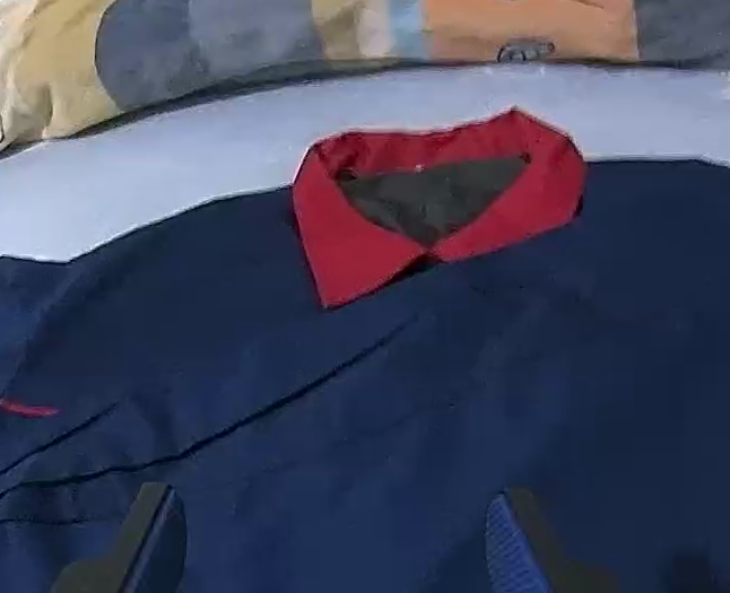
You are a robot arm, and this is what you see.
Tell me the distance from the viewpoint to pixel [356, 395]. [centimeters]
30.4 cm.
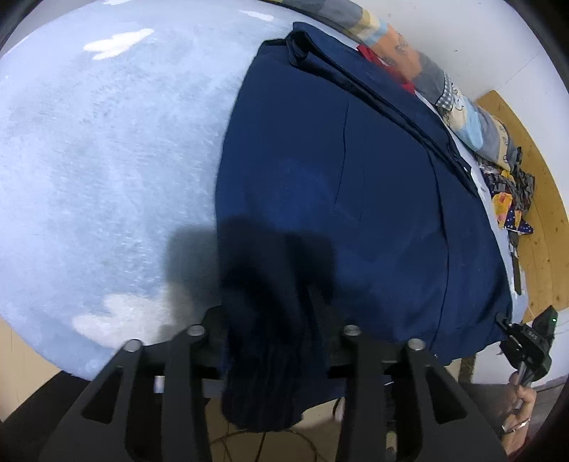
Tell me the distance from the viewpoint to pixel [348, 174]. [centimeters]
14.2 cm.
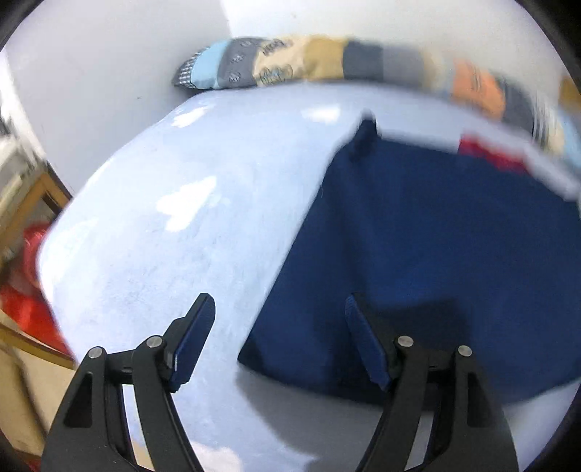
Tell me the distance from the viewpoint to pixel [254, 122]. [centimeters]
37.3 cm.
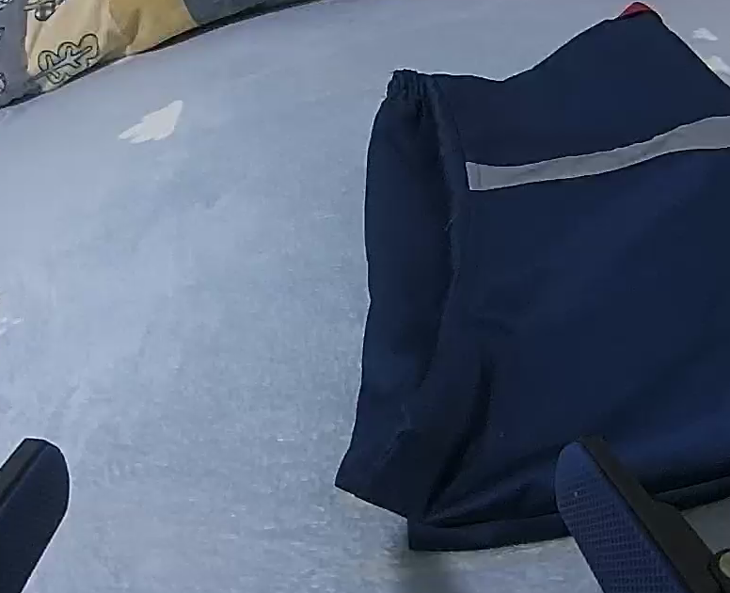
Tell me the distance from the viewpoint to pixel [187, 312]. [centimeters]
35.5 cm.
